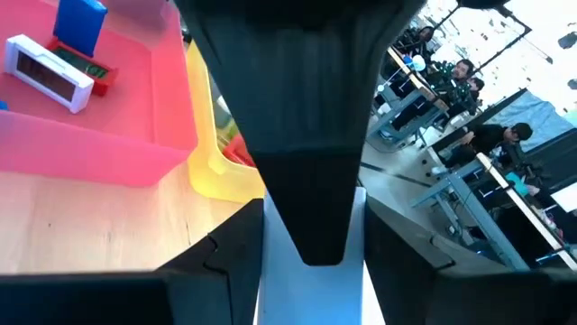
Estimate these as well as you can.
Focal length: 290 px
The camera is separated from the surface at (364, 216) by 9.6 cm.
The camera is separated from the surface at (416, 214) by 295.9 cm.
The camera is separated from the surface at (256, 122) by 6.6 cm.
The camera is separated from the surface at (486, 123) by 373.5 cm.
